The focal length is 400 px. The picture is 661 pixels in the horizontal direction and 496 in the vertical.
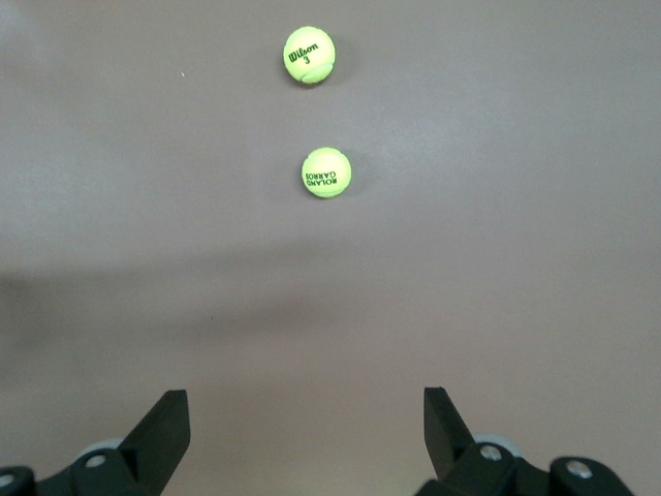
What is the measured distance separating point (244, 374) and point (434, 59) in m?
0.555

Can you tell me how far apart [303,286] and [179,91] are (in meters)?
0.339

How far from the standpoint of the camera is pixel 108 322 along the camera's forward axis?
629 millimetres

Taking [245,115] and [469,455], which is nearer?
[469,455]

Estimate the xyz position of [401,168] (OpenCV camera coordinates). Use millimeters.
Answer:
(100, -118, 587)

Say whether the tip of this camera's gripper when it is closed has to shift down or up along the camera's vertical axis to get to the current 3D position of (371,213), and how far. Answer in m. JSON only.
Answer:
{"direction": "up", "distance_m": 0.114}

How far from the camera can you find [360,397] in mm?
640

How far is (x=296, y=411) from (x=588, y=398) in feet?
1.534

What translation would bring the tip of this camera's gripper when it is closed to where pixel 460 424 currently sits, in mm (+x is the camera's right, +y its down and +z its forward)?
(50, -6, -42)

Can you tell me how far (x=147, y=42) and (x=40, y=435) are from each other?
25.65 inches

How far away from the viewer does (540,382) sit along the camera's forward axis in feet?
2.069

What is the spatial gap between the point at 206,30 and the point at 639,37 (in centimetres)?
60.9

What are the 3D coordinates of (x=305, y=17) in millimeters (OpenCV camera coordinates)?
(-39, -328, 559)

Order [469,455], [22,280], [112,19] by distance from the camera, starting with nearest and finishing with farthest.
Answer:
[469,455], [112,19], [22,280]

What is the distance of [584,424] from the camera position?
0.639 meters

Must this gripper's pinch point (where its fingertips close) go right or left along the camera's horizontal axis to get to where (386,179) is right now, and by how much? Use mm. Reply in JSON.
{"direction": "right", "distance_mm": 90}

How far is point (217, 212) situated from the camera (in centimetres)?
60.1

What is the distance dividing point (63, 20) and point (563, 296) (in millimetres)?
840

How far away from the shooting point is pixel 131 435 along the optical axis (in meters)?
0.116

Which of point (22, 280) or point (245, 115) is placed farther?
point (22, 280)

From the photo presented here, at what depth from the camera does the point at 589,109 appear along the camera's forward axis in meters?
0.569

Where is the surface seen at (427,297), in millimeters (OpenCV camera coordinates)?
(144, 73, 614)

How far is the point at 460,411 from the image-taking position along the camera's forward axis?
0.640 meters

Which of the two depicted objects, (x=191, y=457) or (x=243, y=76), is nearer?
(x=243, y=76)

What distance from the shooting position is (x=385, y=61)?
56.6cm

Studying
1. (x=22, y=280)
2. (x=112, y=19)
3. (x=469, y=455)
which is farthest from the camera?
(x=22, y=280)

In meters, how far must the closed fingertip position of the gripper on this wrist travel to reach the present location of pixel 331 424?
0.533
